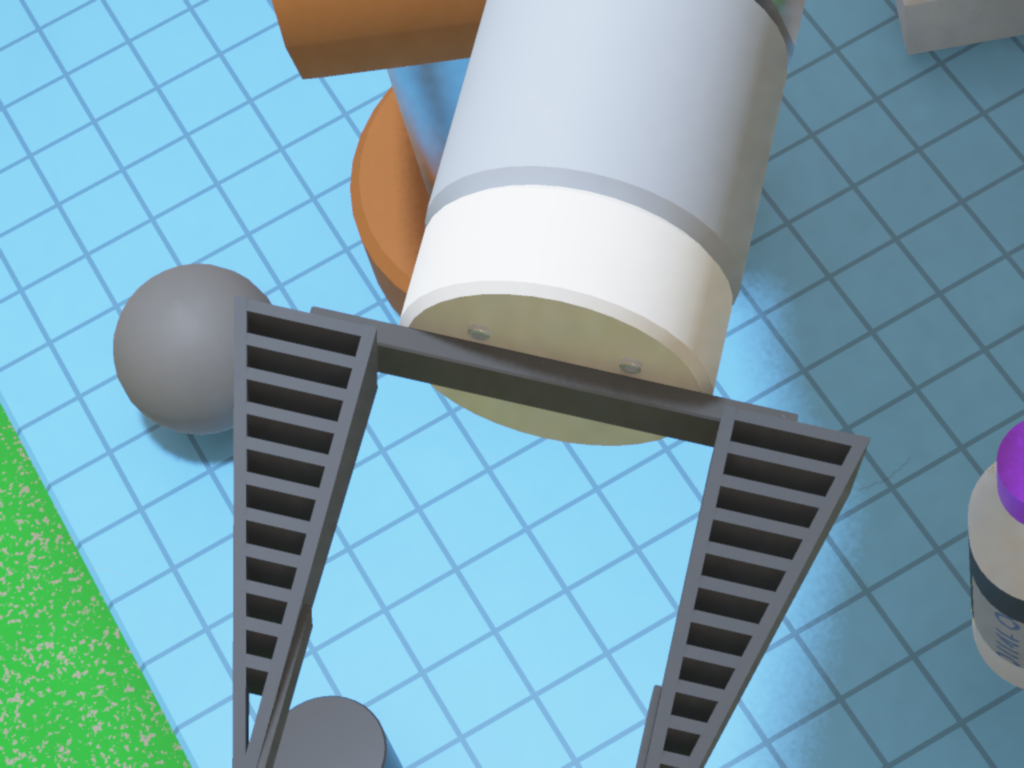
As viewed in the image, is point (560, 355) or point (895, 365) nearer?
point (560, 355)

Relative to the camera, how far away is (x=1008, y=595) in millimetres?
762

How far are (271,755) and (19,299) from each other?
0.427m

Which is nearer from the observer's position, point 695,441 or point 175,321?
point 695,441

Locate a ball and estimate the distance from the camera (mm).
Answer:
(182, 347), 861 mm

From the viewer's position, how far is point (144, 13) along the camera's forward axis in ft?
3.300

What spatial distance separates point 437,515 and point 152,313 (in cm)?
11.3

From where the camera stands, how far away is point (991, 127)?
0.917 meters

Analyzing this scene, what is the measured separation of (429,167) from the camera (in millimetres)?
864

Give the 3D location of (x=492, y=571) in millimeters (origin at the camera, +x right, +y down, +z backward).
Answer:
(-6, 60, -861)

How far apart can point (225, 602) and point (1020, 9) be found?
33.8cm

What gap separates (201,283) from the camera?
34.28 inches

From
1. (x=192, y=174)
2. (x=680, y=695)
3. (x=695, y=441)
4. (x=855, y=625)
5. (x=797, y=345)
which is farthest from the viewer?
(x=192, y=174)

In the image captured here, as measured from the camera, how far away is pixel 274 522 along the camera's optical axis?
1.863ft

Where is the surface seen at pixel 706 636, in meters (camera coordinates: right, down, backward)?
(0.041, 0.053, -0.567)

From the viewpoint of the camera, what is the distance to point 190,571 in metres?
0.880

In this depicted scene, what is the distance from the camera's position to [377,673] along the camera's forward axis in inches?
33.44

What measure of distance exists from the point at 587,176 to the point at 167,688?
33.8cm
